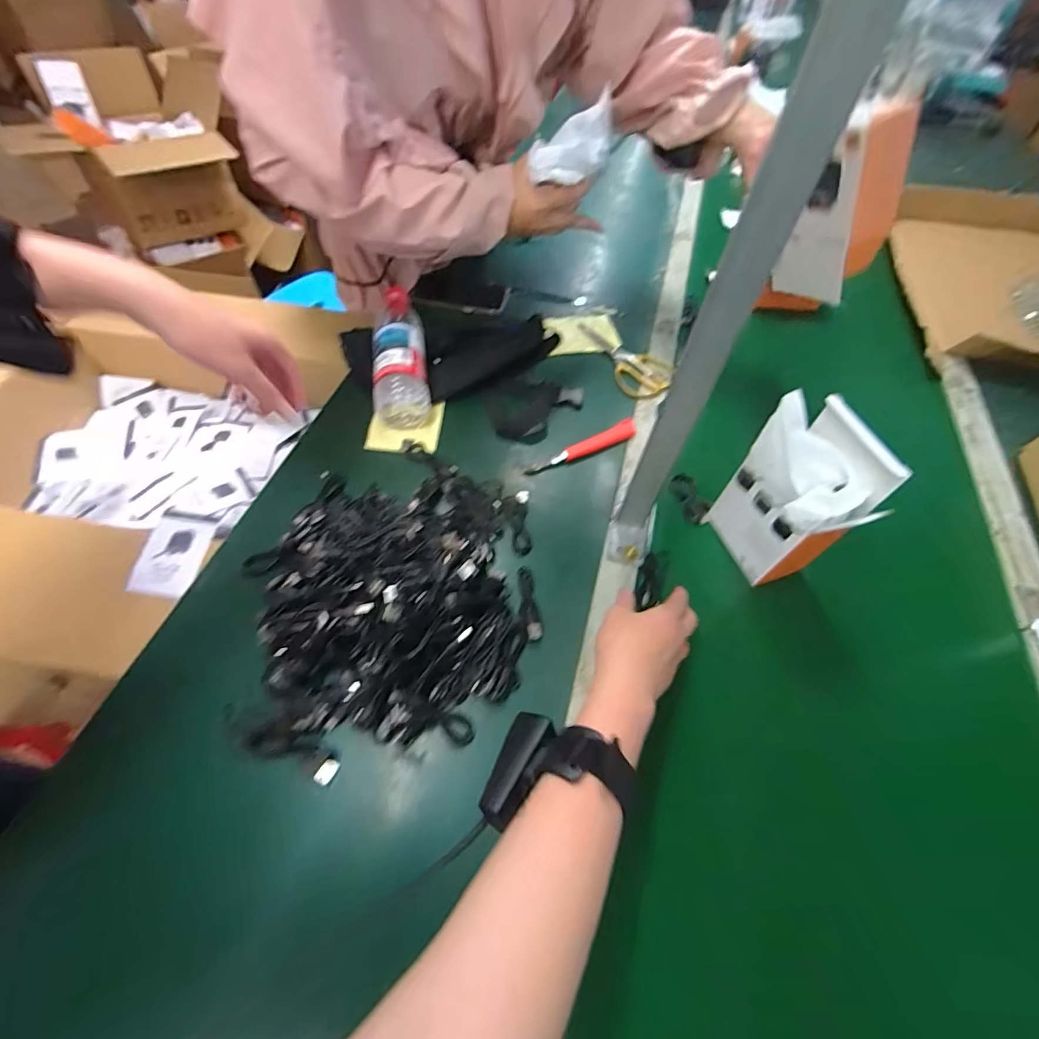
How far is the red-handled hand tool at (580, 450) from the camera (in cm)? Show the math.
Edge pixels: (527, 475), (635, 423)
Real size across the view ≈ 15.0 cm
Size in pixels = √((635 − 527)² + (475 − 423)²) = 120 px
Focal length ≈ 470 px
Distance from the camera = focal length × real size / size in pixels = 470 × 15.0 / 120 = 58.8 cm
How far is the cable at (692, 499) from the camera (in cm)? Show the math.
Edge pixels: (673, 475), (704, 521)
Real size across the view ≈ 6.7 cm
Size in pixels = √((704 − 673)² + (521 − 475)²) = 55 px
Distance from the camera = focal length × real size / size in pixels = 470 × 6.7 / 55 = 57.3 cm
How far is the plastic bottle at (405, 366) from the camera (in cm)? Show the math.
Edge pixels: (389, 287), (405, 429)
Real size across the view ≈ 19.2 cm
Size in pixels = √((405 − 389)² + (429 − 287)²) = 143 px
Distance from the camera = focal length × real size / size in pixels = 470 × 19.2 / 143 = 63.1 cm
